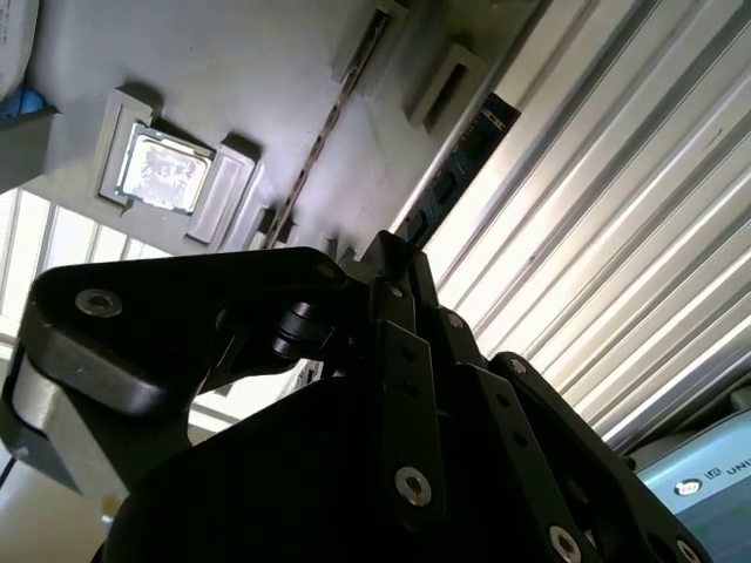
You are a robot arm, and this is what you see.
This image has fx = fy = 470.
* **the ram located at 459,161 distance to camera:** 13.9 centimetres.
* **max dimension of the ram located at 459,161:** 5.1 centimetres.
